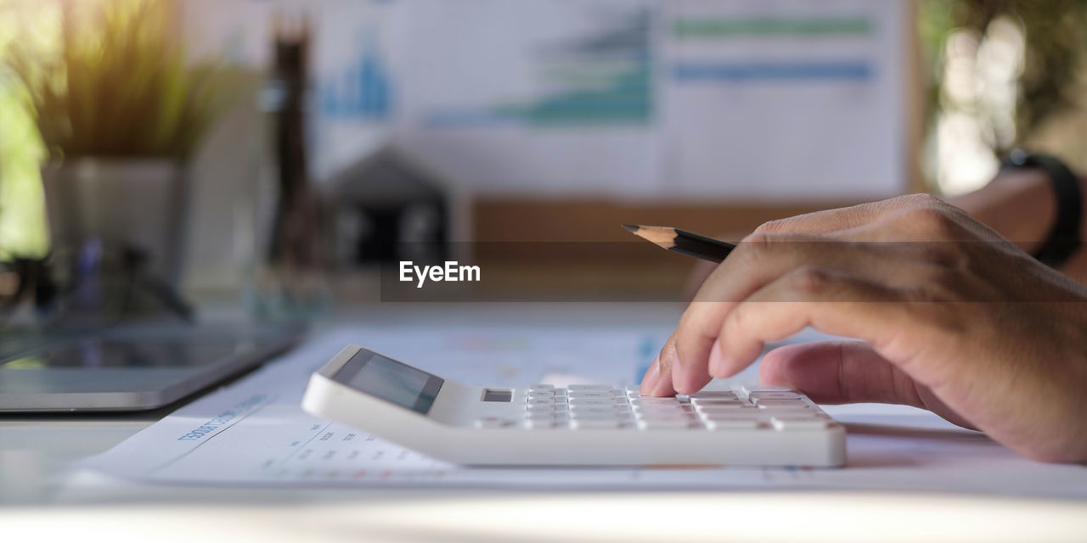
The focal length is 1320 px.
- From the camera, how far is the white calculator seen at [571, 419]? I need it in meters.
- 0.416 m
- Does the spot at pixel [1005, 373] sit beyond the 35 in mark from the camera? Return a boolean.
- False
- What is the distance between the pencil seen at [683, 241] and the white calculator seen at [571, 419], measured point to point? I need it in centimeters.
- 8.7 cm
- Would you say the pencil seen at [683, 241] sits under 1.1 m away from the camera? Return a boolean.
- True
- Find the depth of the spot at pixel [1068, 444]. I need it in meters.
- 0.404 m
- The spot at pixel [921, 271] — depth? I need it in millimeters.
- 417 mm
